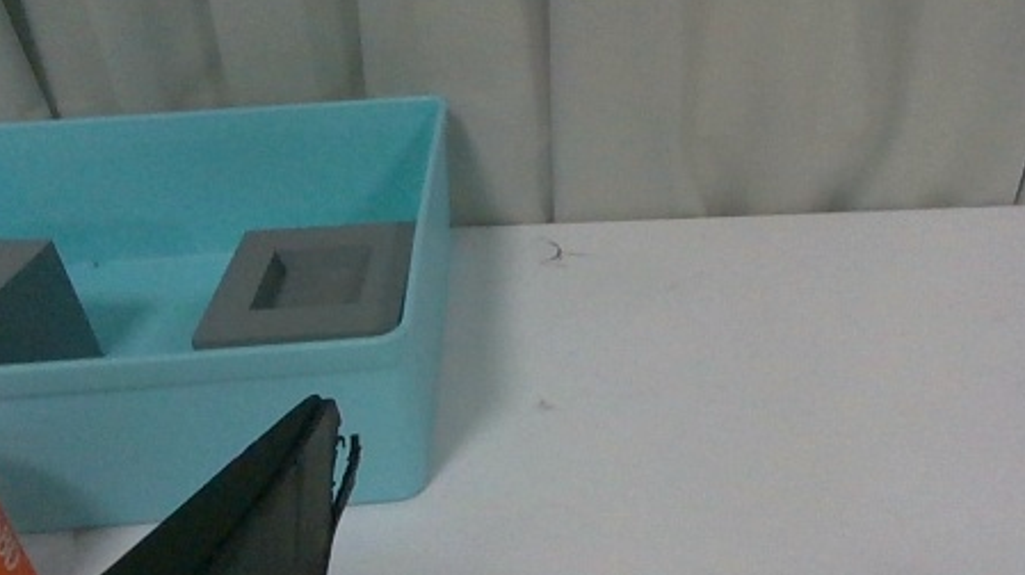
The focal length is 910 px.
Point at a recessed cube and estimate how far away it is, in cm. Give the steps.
Location: (300, 281)
Endpoints: (218, 290), (407, 276)
Size in pixels = √((407 - 218)² + (290 - 276)²) = 190 px
Actual size ≈ 8.8 cm
Depth = focal length · actual size / size in pixels = 910 · 8.8 / 190 = 42.1 cm
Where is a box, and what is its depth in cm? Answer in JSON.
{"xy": [90, 441], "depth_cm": 37.6}
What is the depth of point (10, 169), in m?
0.557
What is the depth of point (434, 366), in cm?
47.1
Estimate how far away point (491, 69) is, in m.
0.559
